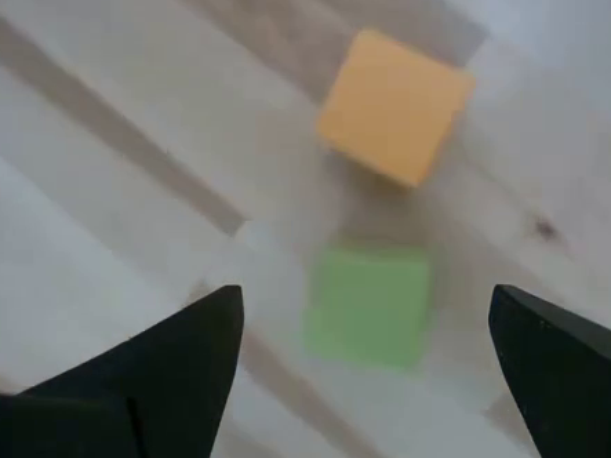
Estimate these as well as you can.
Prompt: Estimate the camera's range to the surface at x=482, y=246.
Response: 5 inches

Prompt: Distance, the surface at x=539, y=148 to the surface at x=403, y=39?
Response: 2 inches

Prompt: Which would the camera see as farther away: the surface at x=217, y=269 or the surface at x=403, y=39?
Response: the surface at x=217, y=269

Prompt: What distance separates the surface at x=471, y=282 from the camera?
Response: 5 inches

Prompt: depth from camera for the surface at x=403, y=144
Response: 4 inches

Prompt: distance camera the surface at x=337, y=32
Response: 5 inches

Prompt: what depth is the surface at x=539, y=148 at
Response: 5 inches

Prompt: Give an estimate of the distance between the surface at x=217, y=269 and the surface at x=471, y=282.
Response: 3 inches

